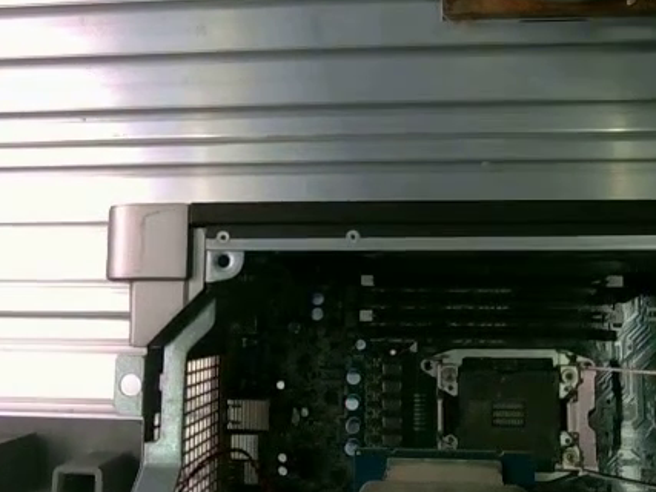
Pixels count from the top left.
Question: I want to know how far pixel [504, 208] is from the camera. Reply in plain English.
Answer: Measured from the camera, pixel [504, 208] is 8.5 in away.

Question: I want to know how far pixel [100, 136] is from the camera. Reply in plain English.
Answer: Measured from the camera, pixel [100, 136] is 16.3 in away.

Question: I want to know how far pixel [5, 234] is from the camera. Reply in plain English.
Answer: Measured from the camera, pixel [5, 234] is 16.4 in away.

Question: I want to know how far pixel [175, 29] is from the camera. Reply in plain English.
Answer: Measured from the camera, pixel [175, 29] is 16.3 in away.

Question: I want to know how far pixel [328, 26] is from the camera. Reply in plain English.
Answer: Measured from the camera, pixel [328, 26] is 15.9 in away.

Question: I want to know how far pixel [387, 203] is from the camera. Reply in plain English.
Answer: Measured from the camera, pixel [387, 203] is 8.7 in away.

